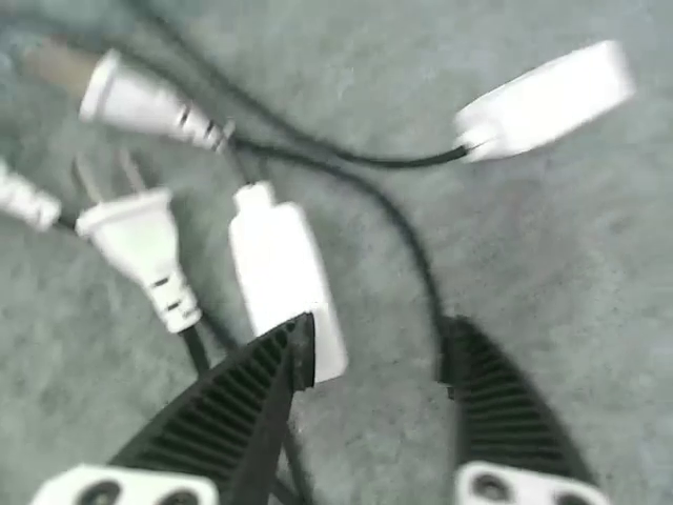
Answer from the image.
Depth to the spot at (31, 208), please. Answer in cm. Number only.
13.0
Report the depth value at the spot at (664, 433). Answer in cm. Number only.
21.3
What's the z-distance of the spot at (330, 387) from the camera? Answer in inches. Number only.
6.6
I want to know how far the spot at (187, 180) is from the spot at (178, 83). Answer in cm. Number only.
3.0
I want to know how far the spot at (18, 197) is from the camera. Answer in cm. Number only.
12.8
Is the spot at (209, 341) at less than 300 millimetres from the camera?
yes
